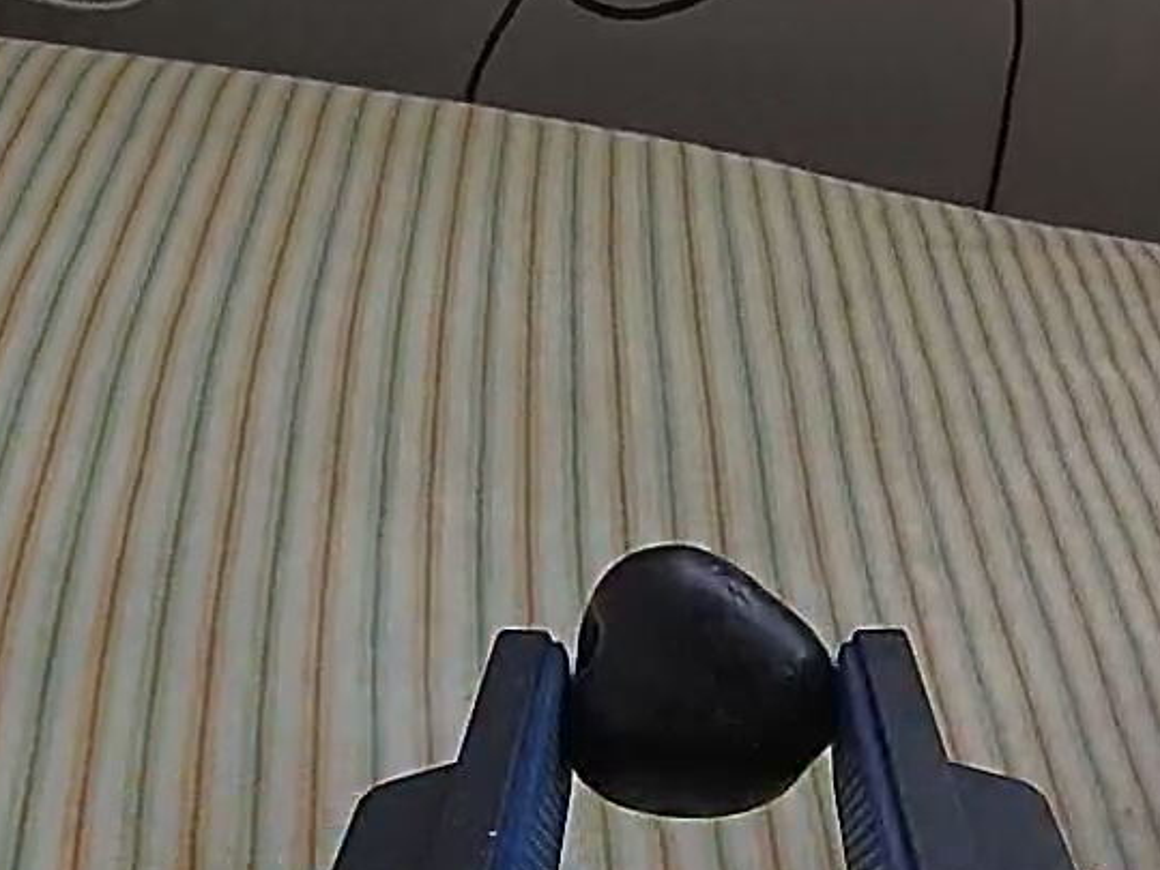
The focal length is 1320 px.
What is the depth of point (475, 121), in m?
0.33
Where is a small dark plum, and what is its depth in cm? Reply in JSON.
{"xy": [694, 684], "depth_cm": 11.1}
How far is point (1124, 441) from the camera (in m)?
0.31
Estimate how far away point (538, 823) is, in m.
0.10
